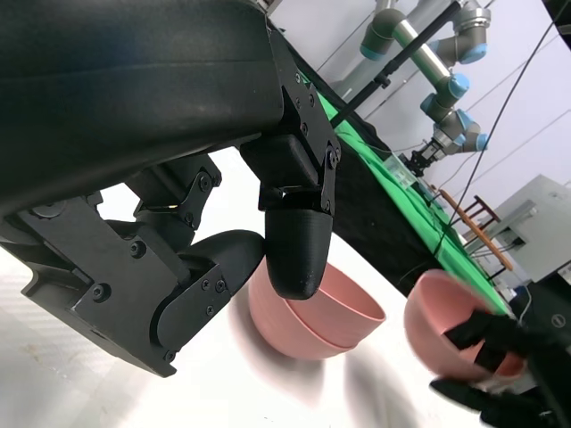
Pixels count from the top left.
By my estimate, the point at (498, 154) is 2.07 metres from the camera.
Comparing the point at (556, 86) with the held bowl at pixel (428, 334), the object at greater depth is the point at (556, 86).
With the point at (475, 41) set to zero depth, the point at (450, 186) sits at 0.51 metres.
Ranking the point at (337, 63) and the point at (368, 240) by depth, the farther comes out as the point at (337, 63).
